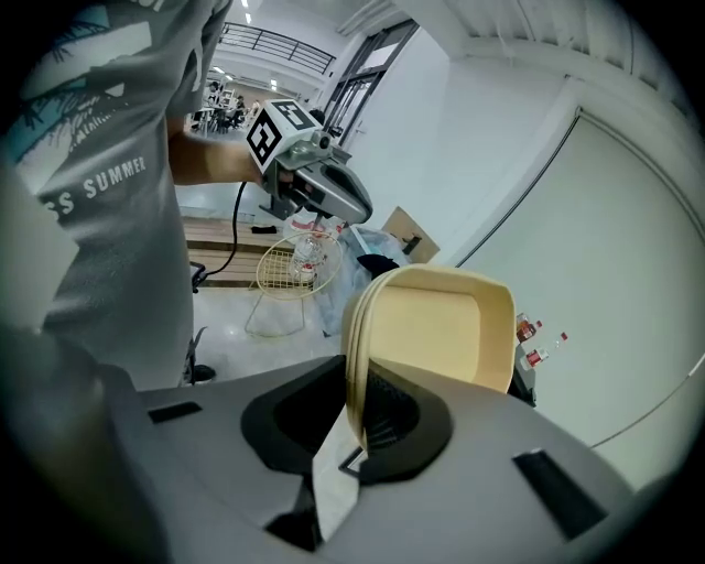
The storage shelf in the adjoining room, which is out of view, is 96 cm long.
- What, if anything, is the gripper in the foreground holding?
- The gripper is holding a stack of pale yellow, open containers.
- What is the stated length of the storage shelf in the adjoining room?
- 96 cm
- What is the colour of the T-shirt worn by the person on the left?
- Grey
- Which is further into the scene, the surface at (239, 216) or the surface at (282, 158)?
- the surface at (239, 216)
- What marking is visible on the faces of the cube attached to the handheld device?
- Black and white square fiducial markers
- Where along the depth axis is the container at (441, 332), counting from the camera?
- approx. 15.0 cm
